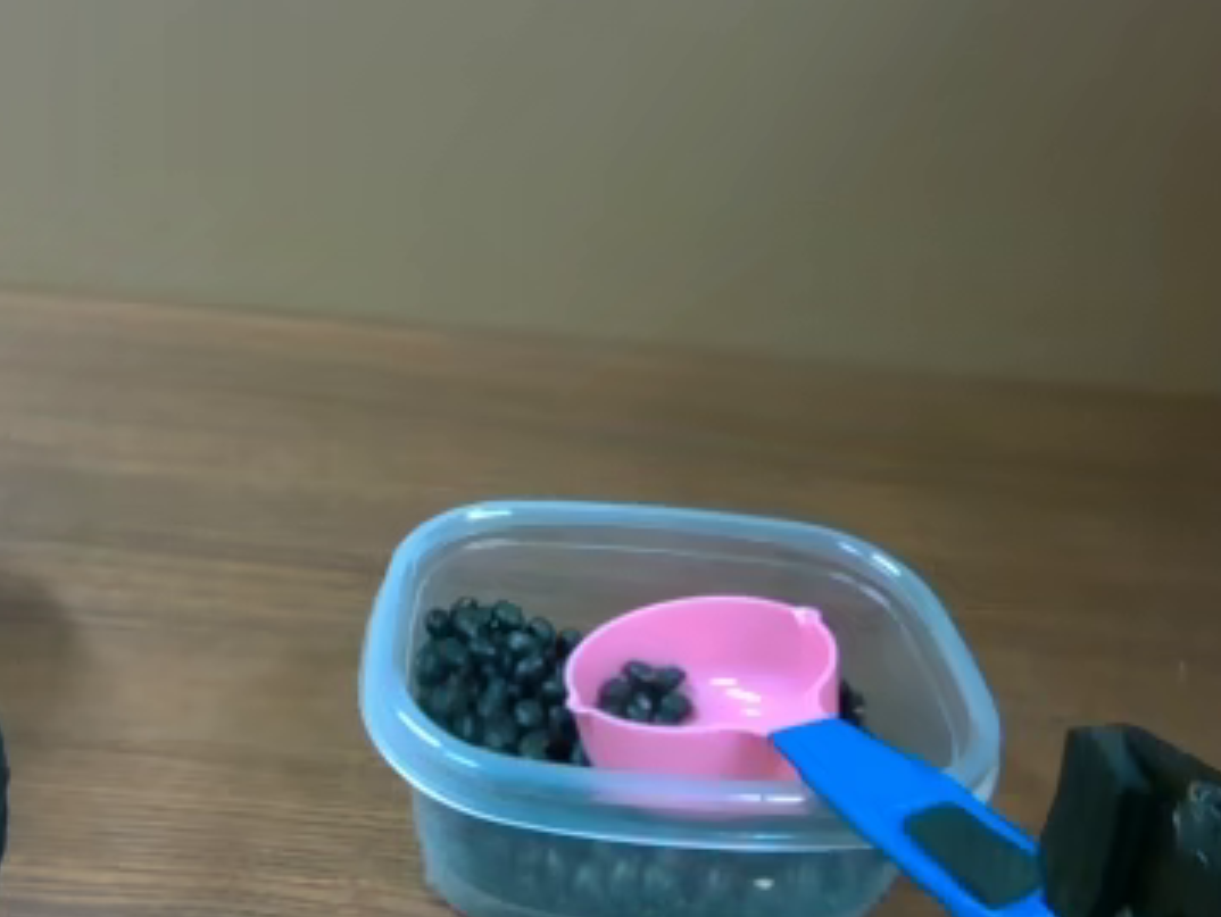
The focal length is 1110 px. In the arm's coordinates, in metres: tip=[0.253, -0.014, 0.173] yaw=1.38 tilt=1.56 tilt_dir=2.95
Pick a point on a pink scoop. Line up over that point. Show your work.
Pink scoop: pixel (748, 645)
Spot straight below the gripper: below the image
Error right in the image ≈ 0.074 m
Error up in the image ≈ 0.192 m
Image right, in the arm's axes = (cos(yaw), sin(yaw)) = (cos(1.38), sin(1.38)) = (0.190, 0.982)
Image up, in the arm's axes = (-sin(yaw), cos(yaw)) = (-0.982, 0.190)
Move = error right × image right + error up × image up = 0.074 × (0.190, 0.982) + 0.192 × (-0.982, 0.190) = (-0.174, 0.109) m
New position = tip + move = (0.253, -0.014) + (-0.174, 0.109) = (0.079, 0.095) m
Distance to move = √((-0.174)² + 0.109²) = 0.205 m
Lined up before moving (within 0.02 m)? 0.205 ≥ 0.02, so no
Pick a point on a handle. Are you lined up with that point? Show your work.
Handle: pixel (908, 809)
Spot straight below the gripper: below the image
Error right in the image ≈ 0.085 m
Error up in the image ≈ 0.096 m
Image right, in the arm's axes = (cos(yaw), sin(yaw)) = (cos(1.38), sin(1.38)) = (0.190, 0.982)
Image up, in the arm's axes = (-sin(yaw), cos(yaw)) = (-0.982, 0.190)
Move = error right × image right + error up × image up = 0.085 × (0.190, 0.982) + 0.096 × (-0.982, 0.190) = (-0.078, 0.102) m
New position = tip + move = (0.253, -0.014) + (-0.078, 0.102) = (0.175, 0.088) m
Distance to move = √((-0.078)² + 0.102²) = 0.128 m
Lined up (within 0.02 m)? 0.128 ≥ 0.02, so no
